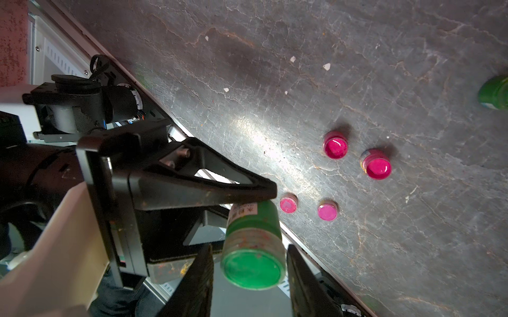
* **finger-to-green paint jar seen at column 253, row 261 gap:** 0.9 centimetres.
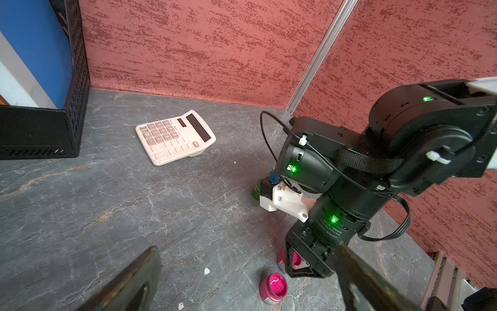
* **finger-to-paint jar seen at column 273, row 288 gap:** 21.6 centimetres.
